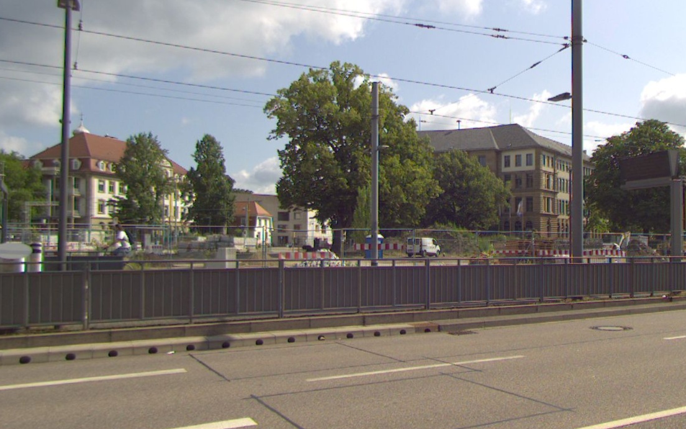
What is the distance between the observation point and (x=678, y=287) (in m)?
14.4

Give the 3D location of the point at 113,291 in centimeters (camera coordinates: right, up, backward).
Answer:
(-329, -108, -944)

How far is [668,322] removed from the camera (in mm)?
10227

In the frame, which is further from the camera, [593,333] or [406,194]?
[406,194]

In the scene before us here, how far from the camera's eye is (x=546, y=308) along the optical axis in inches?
479

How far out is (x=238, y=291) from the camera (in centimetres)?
1011

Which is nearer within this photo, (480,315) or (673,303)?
(480,315)

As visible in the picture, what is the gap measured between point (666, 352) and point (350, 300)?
5396 millimetres

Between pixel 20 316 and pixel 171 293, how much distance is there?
1.94m

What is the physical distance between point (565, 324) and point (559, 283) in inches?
99.4

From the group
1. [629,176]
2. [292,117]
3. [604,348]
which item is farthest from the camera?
[292,117]

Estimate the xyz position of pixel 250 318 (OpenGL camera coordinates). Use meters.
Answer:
(-1.45, -1.61, -10.08)

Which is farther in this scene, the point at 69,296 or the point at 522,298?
the point at 522,298

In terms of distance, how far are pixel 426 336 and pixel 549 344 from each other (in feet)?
6.49

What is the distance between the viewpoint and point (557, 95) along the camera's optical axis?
13.9 meters

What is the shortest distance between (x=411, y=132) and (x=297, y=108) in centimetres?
1383

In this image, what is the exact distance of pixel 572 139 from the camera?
13348mm

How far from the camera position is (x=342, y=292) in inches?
427

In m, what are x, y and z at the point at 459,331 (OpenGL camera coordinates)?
(1.96, -1.89, -10.08)

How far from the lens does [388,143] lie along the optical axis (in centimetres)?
7844

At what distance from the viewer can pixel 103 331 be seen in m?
9.26

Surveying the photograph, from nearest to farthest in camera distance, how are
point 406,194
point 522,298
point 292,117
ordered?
point 522,298 → point 292,117 → point 406,194

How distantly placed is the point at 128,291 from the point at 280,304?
2313 mm
